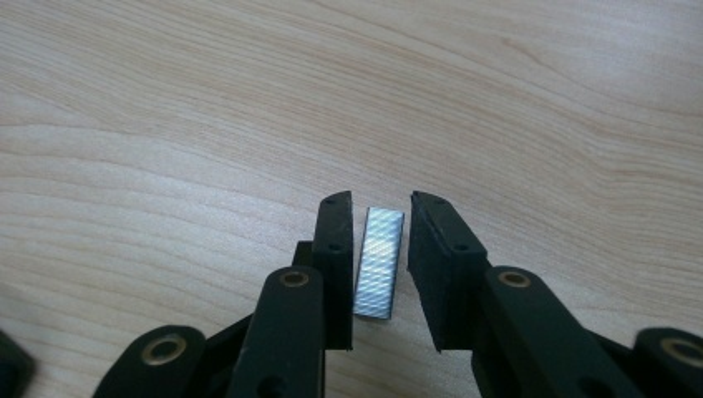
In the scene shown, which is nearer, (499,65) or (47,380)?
(47,380)

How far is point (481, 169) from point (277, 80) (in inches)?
3.56

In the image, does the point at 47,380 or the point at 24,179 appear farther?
the point at 24,179

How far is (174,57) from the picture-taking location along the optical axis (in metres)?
0.157

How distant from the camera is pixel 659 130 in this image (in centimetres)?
14.0

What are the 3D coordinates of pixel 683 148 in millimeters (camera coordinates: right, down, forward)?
(128, -19, 137)

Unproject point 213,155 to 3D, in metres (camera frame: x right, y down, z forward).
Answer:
(-0.054, -0.017, 0.141)

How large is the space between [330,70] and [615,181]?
11.9cm

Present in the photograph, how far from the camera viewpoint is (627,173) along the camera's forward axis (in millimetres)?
135

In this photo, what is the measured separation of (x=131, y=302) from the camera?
4.88 inches

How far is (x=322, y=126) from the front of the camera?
14.4 centimetres

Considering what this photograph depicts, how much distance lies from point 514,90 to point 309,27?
0.093 meters

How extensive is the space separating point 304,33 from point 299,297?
132 mm

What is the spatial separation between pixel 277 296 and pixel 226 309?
6.8cm

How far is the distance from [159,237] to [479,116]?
13.1 centimetres

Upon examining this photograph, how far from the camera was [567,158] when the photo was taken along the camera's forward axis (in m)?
0.137

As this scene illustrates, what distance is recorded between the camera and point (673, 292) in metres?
0.120

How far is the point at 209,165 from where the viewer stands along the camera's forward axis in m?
0.140

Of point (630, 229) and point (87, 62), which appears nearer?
point (630, 229)

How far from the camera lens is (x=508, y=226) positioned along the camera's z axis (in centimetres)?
12.9

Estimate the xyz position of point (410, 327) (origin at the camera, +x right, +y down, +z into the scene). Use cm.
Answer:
(2.0, 4.3, 11.9)
